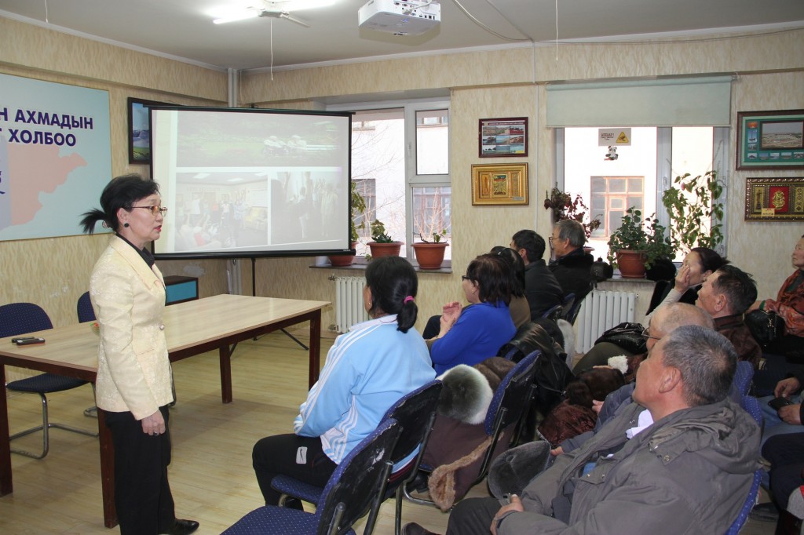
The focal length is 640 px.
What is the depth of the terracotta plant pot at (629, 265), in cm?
535.5
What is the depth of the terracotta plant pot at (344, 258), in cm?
644.9
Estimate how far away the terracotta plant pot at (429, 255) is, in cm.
605.9
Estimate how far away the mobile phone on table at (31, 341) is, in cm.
311.1
